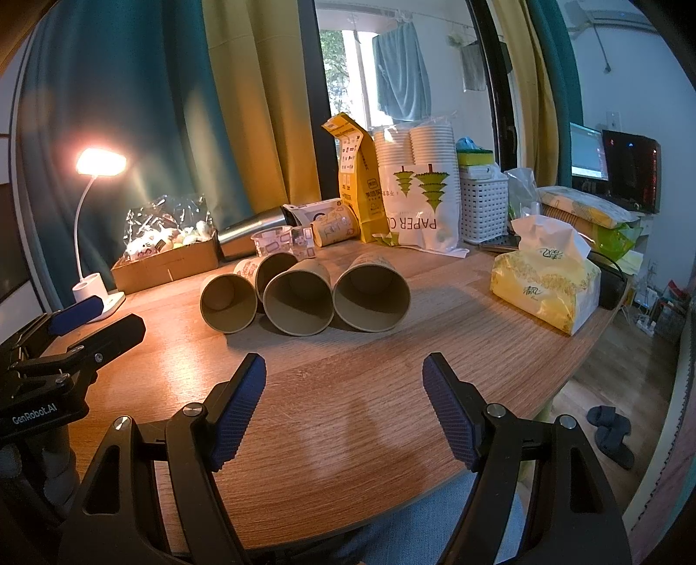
Depth of the spot at pixel (241,275) minus depth of the tissue pack at (543,283) (millimetres)? Number only.
Answer:
69
Depth of the spot at pixel (472,72) minus depth of the spot at pixel (366,285) (millimetres)? Number only.
Answer:
1018
Depth of the spot at pixel (192,157) minus depth of the spot at pixel (421,387) (millimetres)? Number only.
Answer:
319
Depth of the spot at pixel (192,267) minus depth of the spot at pixel (362,509) (millimetres)? Number only.
Answer:
377
